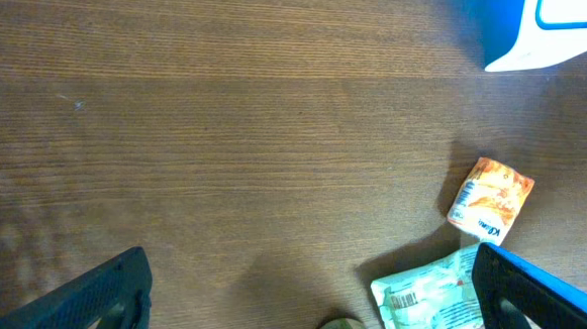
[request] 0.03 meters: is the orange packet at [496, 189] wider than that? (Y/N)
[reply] Y
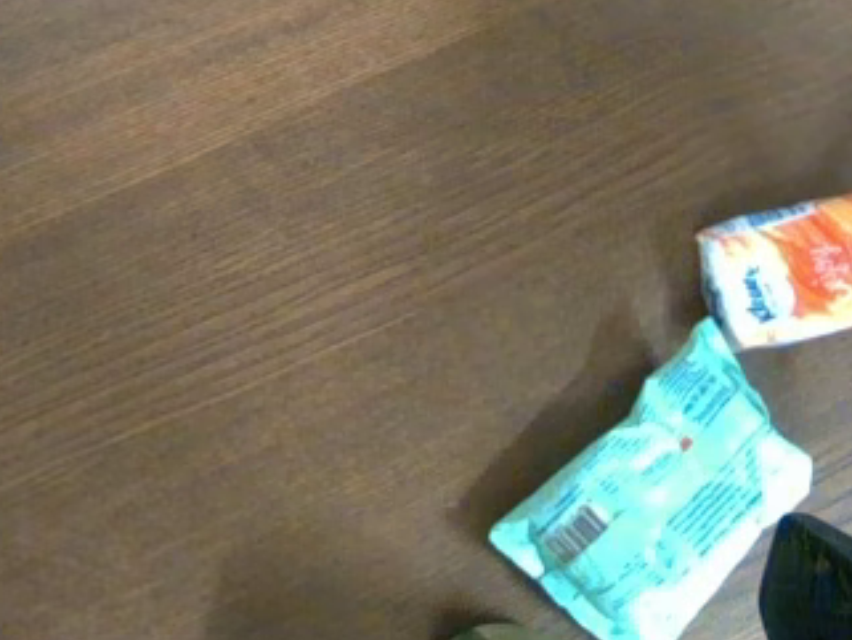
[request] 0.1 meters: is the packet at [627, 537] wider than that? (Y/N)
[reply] N
